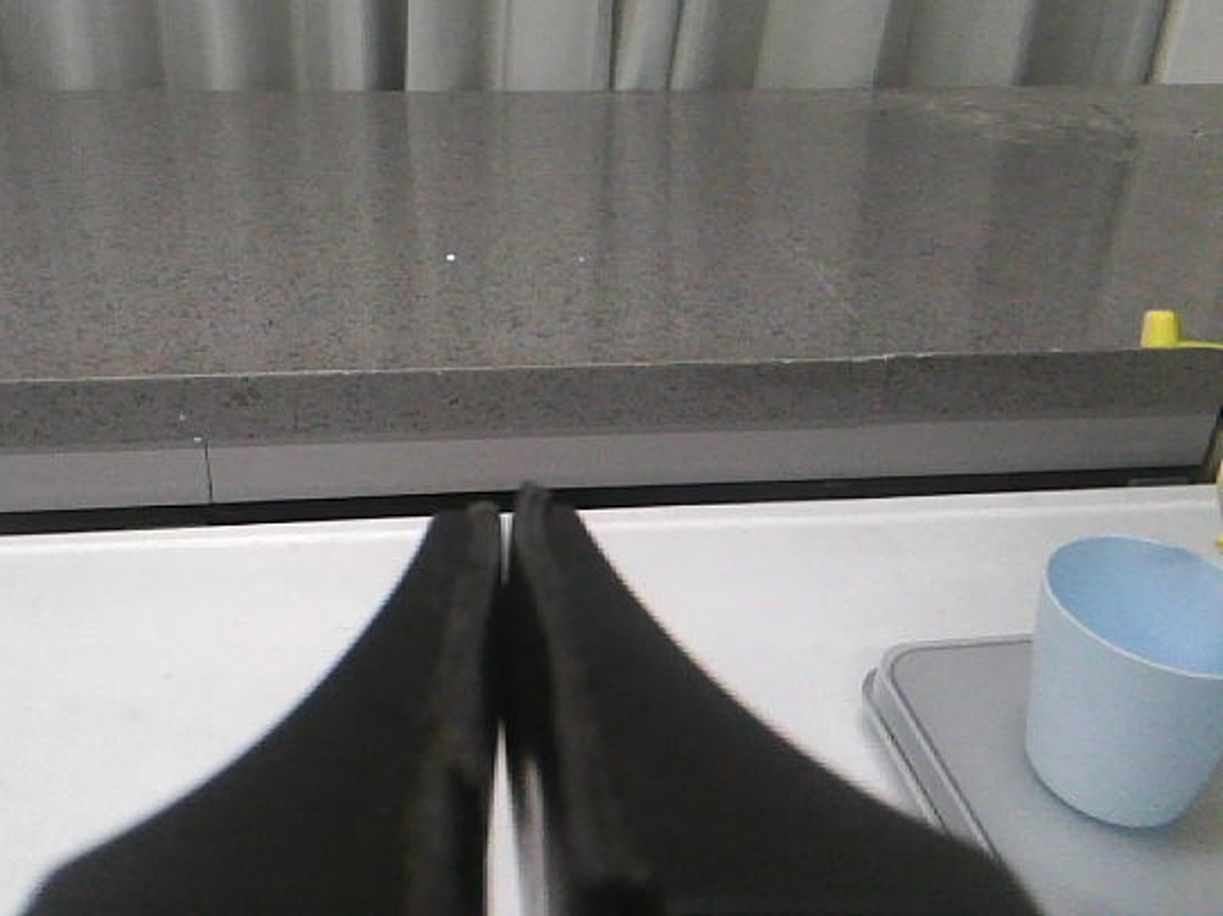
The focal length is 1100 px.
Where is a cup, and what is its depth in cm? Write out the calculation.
Position in the image: (1136, 680)
Endpoints: (1124, 538), (1124, 826)
Size in pixels = 826 − 538 = 288 px
Real size ≈ 10.1 cm
Distance = focal length × real size / size in pixels = 1100 × 10.1 / 288 = 38.6 cm
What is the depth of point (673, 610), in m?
0.560
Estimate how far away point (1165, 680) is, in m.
0.358
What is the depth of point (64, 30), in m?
1.092
